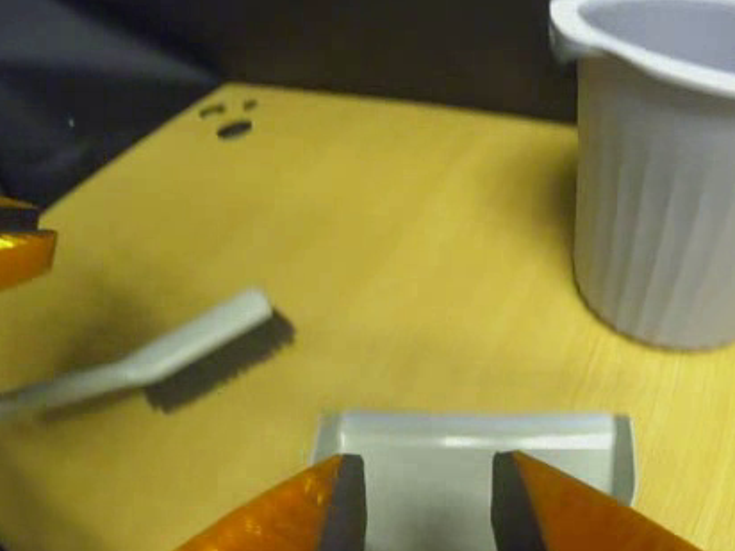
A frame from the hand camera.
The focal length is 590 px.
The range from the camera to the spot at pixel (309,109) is 32 in.
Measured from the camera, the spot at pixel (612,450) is 14 in away.
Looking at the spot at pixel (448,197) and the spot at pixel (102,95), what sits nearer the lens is the spot at pixel (448,197).
